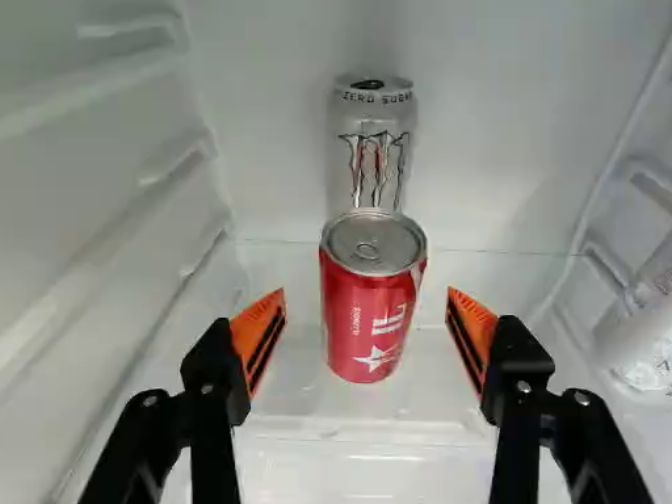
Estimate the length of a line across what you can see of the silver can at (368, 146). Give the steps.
Real size ≈ 5.8 cm
Opposite edges: (329, 144), (411, 149)
Size in the image = √((411 − 329)² + (149 − 144)²) = 82 px
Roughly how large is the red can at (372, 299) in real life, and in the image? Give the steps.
Real size ≈ 10.5 cm
Opposite edges: (372, 208), (372, 381)
Size in the image = 381 − 208 = 173 px
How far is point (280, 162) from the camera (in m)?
0.29
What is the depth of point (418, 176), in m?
0.29
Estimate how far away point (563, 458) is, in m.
0.11
